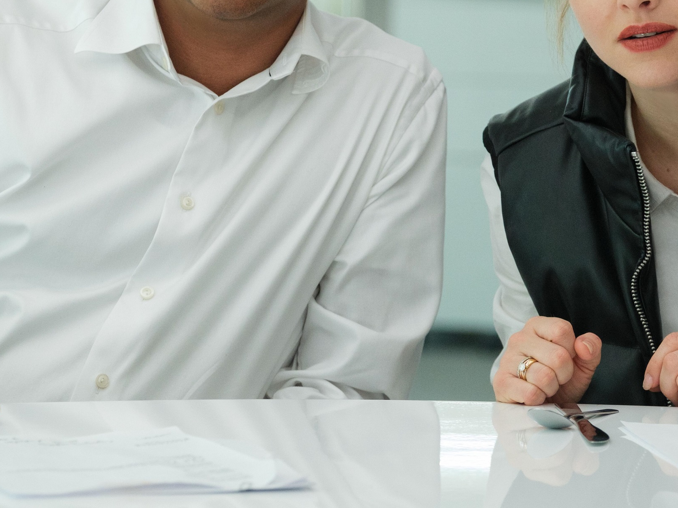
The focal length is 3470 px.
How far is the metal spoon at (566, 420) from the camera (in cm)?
237.6
